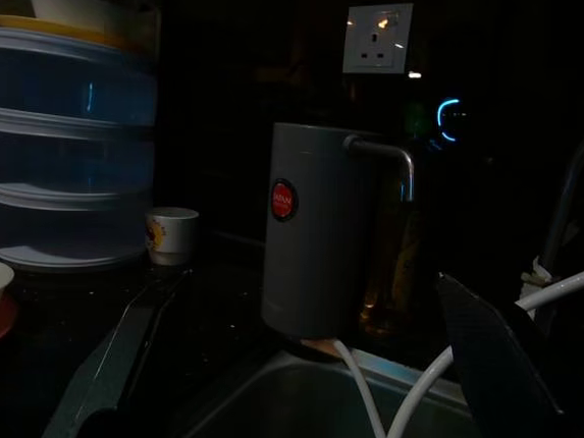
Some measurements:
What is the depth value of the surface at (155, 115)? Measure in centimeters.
66.2 centimeters

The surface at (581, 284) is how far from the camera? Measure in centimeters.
32.5 centimeters

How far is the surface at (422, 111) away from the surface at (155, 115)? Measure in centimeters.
42.1 centimeters

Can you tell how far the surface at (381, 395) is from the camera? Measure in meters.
0.448 meters

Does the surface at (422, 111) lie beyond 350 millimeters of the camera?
yes

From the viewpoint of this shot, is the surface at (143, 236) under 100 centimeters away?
yes

